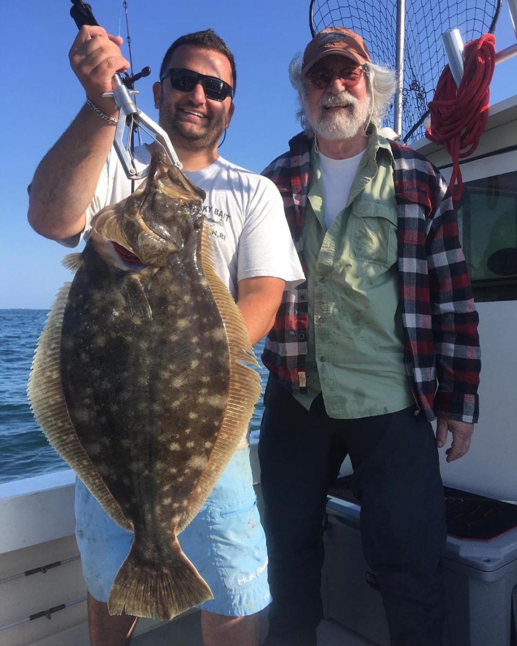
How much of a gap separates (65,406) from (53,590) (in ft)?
5.90

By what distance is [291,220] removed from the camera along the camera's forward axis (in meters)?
2.76

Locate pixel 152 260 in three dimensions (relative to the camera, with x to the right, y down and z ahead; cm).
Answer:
(-31, -18, 152)

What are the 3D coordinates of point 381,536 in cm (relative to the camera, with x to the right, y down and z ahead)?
(57, 100, 246)

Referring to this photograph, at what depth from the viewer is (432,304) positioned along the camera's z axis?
2.73m

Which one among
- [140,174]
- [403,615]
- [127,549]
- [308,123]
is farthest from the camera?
[308,123]

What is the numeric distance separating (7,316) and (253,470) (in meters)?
70.0

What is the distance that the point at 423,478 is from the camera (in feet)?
8.16

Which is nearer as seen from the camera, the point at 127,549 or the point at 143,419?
the point at 143,419

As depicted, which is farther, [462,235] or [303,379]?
[462,235]

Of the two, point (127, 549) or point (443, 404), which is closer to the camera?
point (127, 549)

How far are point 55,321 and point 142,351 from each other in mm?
289

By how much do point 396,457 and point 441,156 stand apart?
233cm

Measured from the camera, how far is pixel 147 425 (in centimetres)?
154

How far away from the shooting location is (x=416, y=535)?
94.7 inches

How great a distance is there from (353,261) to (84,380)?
1551 millimetres

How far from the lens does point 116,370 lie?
151cm

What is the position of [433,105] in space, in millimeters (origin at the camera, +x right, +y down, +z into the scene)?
(1129, -1399, 3375)

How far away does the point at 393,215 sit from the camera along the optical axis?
2670mm

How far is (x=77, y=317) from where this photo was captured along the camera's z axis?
1525mm

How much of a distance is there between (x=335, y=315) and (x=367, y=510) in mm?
953

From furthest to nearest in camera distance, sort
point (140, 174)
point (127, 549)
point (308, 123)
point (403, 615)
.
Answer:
point (308, 123), point (403, 615), point (127, 549), point (140, 174)

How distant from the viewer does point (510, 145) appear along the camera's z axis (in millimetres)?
3330
